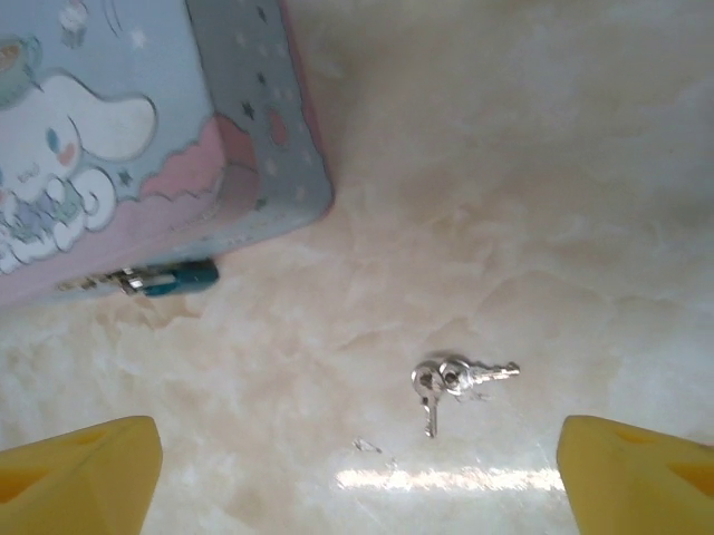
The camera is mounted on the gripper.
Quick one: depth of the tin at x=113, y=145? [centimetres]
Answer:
approx. 14 centimeters
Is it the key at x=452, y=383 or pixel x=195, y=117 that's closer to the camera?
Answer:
pixel x=195, y=117
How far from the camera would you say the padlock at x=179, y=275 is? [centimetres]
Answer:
approx. 20 centimeters
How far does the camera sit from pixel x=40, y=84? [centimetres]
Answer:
approx. 15 centimeters
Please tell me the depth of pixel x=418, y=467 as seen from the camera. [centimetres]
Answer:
approx. 18 centimeters
